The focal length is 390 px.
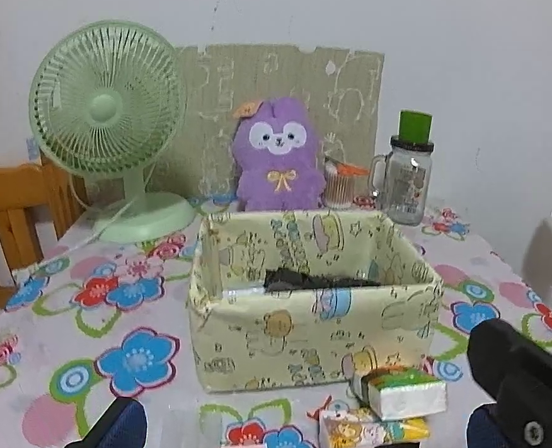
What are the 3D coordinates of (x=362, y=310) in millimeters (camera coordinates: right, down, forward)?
(63, 63, 274)

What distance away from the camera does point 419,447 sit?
0.22 meters

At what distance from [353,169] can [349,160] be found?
0.336ft

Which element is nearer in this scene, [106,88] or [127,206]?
[106,88]

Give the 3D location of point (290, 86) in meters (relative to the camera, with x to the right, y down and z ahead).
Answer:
(0.022, -0.249, 0.671)

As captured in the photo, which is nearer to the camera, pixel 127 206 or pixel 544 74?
pixel 127 206

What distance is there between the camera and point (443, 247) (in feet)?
1.83

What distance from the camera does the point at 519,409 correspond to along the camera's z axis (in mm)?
61

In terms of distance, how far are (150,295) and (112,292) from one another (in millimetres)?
53

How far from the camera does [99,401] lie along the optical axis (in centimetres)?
28.9

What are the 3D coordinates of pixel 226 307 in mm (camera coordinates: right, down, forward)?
(-34, 56, 259)

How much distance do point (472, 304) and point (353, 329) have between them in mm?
230

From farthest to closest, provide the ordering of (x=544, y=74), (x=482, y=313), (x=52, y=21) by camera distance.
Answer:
(x=544, y=74), (x=52, y=21), (x=482, y=313)

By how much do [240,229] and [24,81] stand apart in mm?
585

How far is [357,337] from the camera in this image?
28.7cm

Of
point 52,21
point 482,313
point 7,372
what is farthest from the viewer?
point 52,21

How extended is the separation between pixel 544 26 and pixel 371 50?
41.1 cm

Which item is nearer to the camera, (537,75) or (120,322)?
(120,322)

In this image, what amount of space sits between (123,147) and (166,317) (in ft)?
0.77

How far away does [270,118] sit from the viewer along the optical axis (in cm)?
63.5

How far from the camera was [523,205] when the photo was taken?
0.78 metres

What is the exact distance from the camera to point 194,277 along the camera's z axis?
0.29 metres

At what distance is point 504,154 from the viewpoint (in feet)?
2.40
